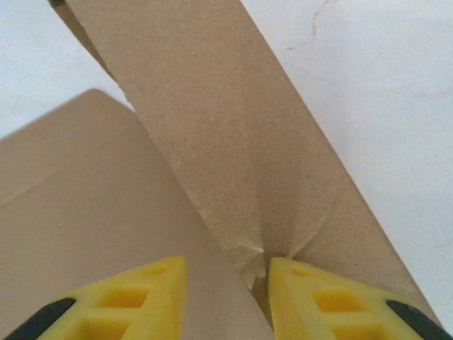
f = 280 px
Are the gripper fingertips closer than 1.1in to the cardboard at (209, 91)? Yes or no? no
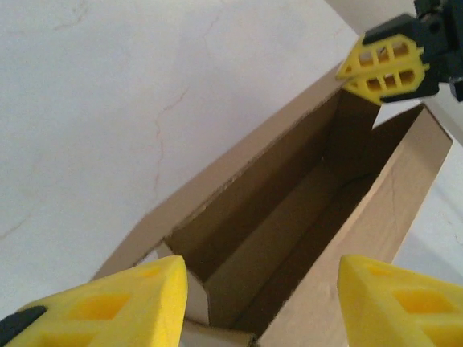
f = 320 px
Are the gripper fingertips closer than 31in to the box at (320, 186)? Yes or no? yes
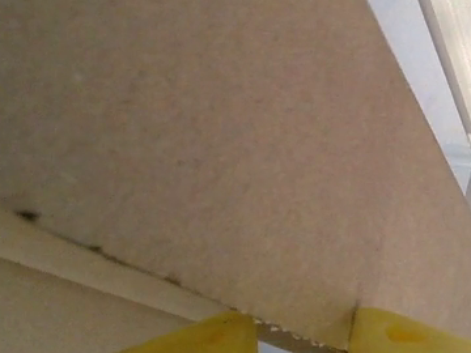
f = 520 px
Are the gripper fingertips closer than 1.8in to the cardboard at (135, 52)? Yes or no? no
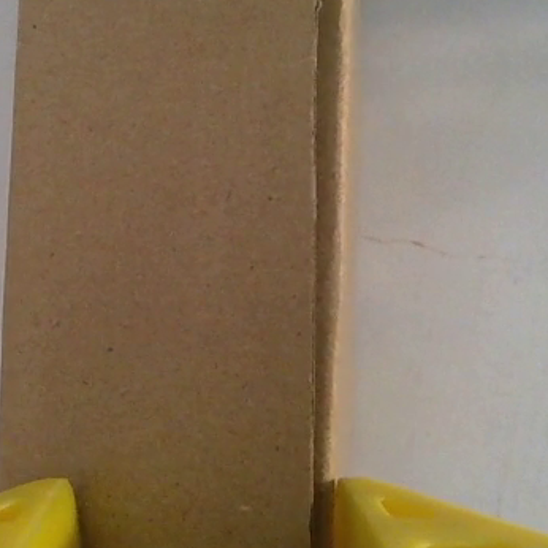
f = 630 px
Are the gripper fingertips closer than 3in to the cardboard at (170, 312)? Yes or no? yes
